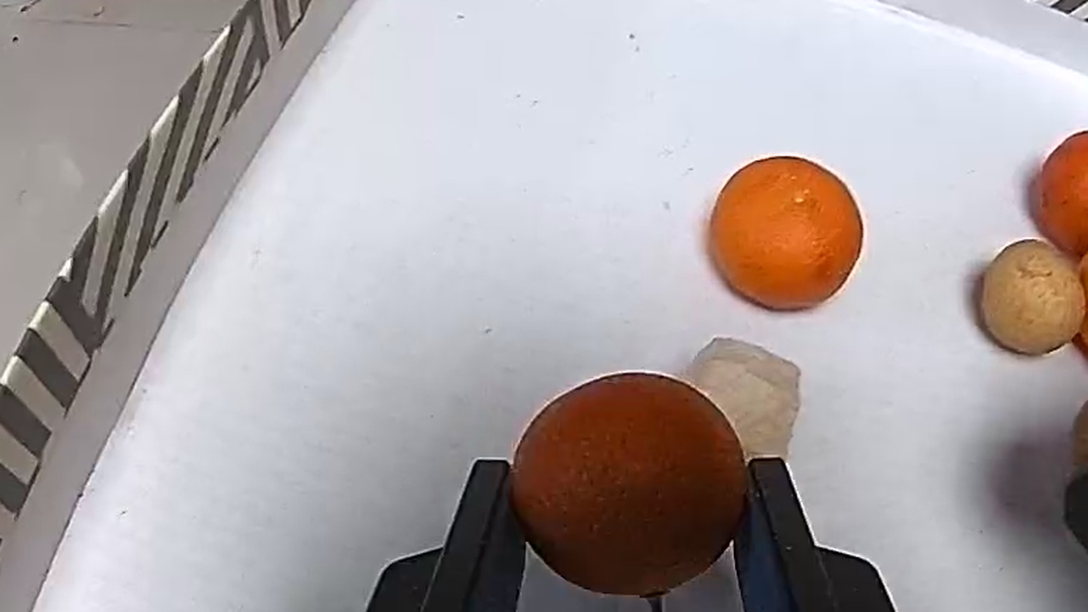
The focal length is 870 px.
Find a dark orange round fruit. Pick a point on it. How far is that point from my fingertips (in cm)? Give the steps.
Where the fingertips would meet: at (624, 485), depth ≈ 13.1 cm
Dark orange round fruit: at (630, 500), depth ≈ 10.3 cm
Forward = object depth − fingertip depth = 10.3 − 13.1 = -2.8 cm
Right of the fingertips ≈ 0.1 cm
Down from the fingertips ≈ -0.6 cm
Distance = √(forward² + right² + down²) = √((-2.8)² + 0.1² + (-0.6)²) = 2.9 cm
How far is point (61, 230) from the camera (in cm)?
107.8
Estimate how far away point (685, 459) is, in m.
0.106
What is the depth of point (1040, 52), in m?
0.241
